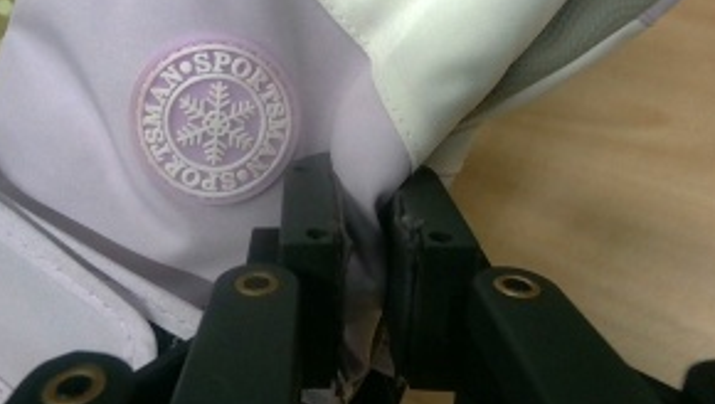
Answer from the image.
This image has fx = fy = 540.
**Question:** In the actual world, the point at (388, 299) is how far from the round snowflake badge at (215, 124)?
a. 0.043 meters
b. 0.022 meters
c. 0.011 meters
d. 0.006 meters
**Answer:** a

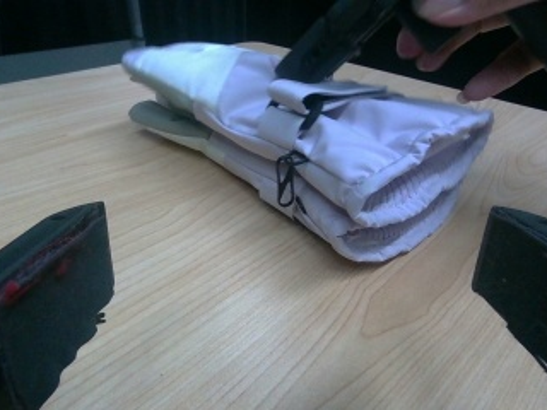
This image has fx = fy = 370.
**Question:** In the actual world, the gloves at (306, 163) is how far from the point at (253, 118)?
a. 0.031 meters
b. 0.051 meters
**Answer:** b

